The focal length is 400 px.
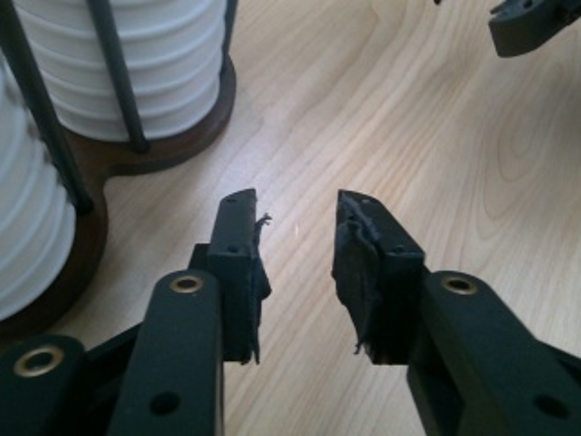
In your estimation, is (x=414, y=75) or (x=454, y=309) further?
(x=414, y=75)

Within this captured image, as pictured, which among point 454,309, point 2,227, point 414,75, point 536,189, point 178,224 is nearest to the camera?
point 454,309

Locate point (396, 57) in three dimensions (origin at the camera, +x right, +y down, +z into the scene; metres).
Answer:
(0.067, -0.103, 0.258)

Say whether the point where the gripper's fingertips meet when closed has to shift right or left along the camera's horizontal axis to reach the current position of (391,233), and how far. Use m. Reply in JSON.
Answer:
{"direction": "right", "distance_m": 0.021}

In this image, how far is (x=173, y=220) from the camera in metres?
0.17

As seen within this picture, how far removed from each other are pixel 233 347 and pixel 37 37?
12.5 cm

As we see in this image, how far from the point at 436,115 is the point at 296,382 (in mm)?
174

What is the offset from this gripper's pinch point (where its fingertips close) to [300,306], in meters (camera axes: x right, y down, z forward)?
(0.004, 0.031, 0.058)

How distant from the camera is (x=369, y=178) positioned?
0.21 metres

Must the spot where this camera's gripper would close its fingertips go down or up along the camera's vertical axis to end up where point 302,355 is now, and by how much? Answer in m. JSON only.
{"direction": "down", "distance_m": 0.049}

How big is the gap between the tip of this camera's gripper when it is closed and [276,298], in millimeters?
63

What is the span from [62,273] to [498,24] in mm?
186

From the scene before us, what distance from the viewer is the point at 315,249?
18.6 cm

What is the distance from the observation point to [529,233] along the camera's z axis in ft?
0.71

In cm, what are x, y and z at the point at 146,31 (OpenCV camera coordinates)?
(-4.9, -6.2, 12.8)

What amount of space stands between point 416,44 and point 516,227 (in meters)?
0.14

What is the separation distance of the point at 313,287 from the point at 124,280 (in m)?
0.08

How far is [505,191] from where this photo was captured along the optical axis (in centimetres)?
22.8

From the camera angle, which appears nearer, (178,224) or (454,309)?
(454,309)

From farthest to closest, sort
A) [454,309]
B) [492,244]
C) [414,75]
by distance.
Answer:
[414,75]
[492,244]
[454,309]

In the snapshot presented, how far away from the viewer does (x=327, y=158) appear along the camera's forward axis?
21.0cm

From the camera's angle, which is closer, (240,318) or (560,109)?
(240,318)

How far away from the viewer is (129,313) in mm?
154

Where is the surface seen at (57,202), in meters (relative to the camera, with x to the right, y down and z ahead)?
(-0.081, -0.005, 0.130)

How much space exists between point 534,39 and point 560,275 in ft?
0.40

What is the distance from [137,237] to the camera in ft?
0.55

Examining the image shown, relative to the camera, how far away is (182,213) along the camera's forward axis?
17.8cm
